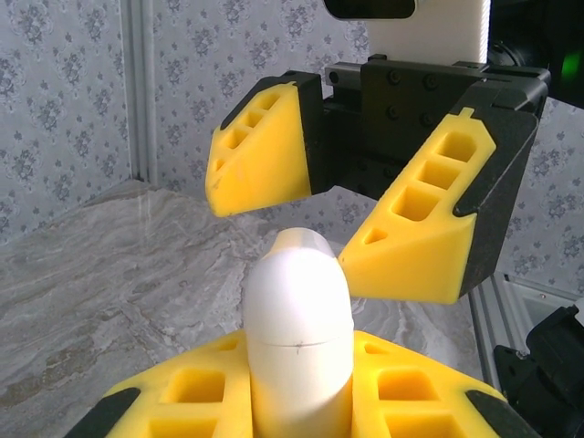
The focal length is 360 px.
Which is farther away in this picture, the plain white charging case at x=297, y=338 or the spot at x=23, y=372? Tell me briefly.
Answer:
That would be the spot at x=23, y=372.
The spot at x=218, y=165: more than 25 centimeters from the lens or not?
Answer:
nope
Which of these is closer to the viewer: the spot at x=150, y=123 or the spot at x=261, y=347? Tell me briefly.
Answer:
Should be the spot at x=261, y=347.
Looking at this photo, is the spot at x=138, y=26 farther from the camera than the spot at x=495, y=349?
Answer:
yep
Has the spot at x=547, y=262 got more than 40 centimeters of space between it and the camera?
Answer:
yep
The spot at x=23, y=372 to the plain white charging case at x=297, y=338, how far? Tell me briefly.
Answer:
Roughly 44.8 centimeters in a straight line.
